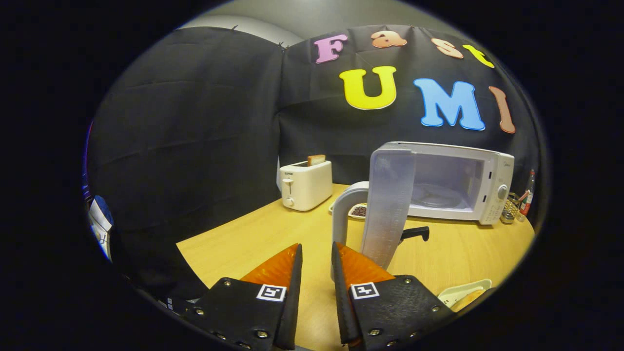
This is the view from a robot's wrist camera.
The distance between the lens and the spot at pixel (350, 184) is 0.809 meters.
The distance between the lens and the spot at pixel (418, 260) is 0.236 meters.
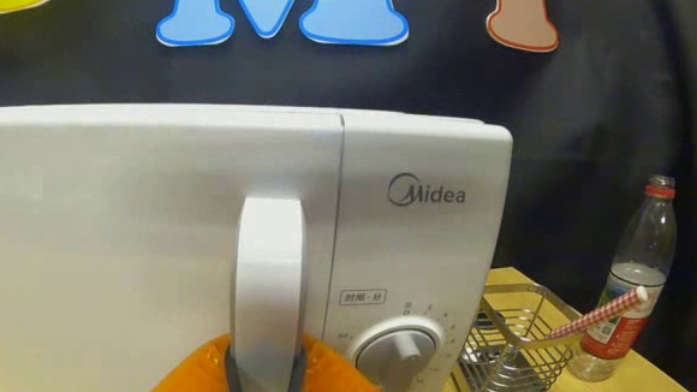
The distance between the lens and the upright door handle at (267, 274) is 0.112 meters.
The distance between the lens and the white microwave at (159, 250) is 0.128 meters.
